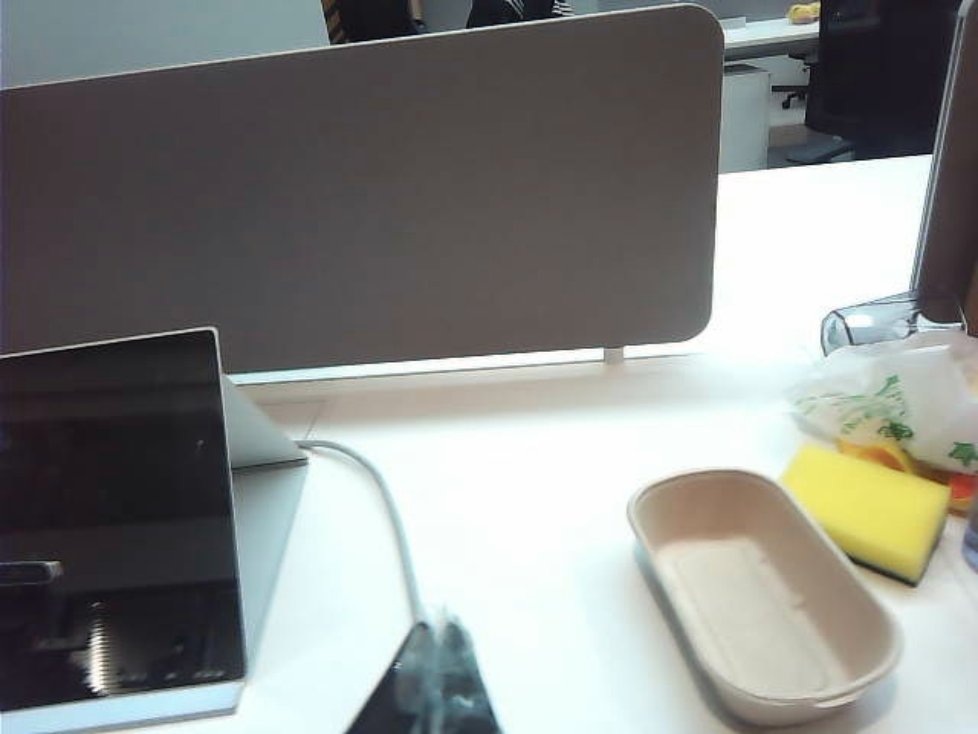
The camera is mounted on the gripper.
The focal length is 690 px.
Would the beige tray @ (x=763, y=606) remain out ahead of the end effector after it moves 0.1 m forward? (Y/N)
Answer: Y.
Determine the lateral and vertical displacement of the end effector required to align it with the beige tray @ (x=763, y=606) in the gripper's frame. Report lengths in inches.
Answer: 6.9 right, 11.4 down
